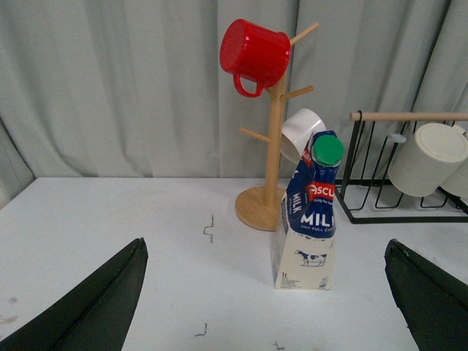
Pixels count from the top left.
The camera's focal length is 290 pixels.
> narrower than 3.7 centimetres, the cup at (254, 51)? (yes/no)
No.
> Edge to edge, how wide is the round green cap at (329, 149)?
My estimate is 3.0 centimetres.
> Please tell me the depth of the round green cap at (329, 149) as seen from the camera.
Maybe 29.4 centimetres.
